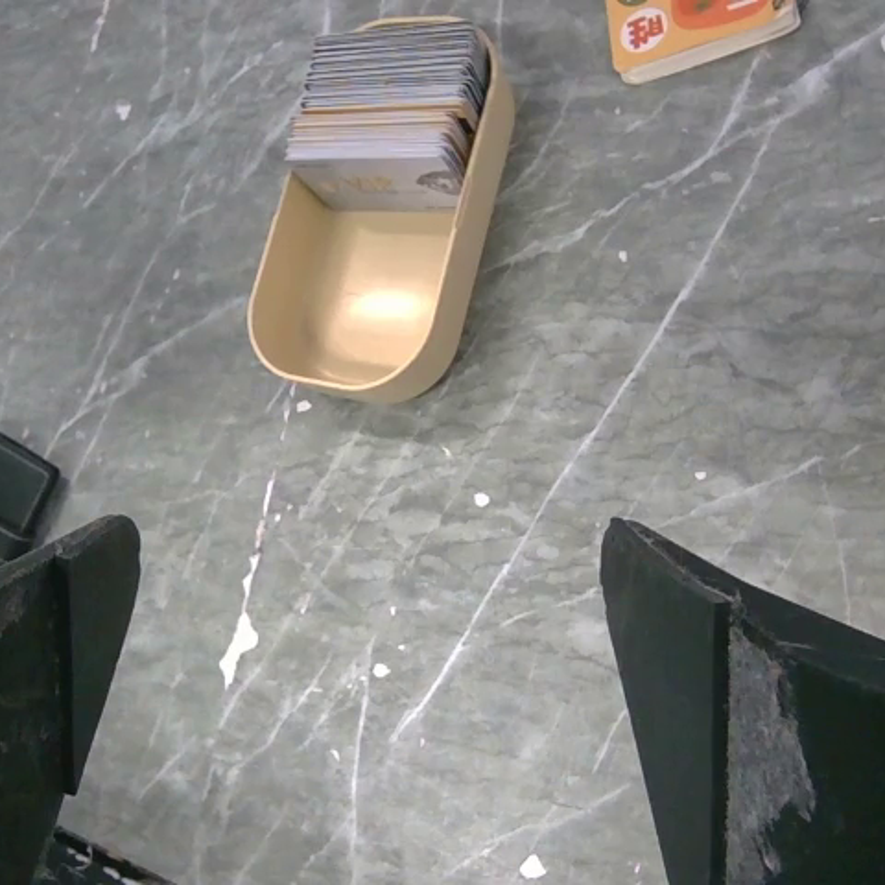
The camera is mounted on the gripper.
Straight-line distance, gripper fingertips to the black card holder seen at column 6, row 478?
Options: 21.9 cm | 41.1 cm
41.1 cm
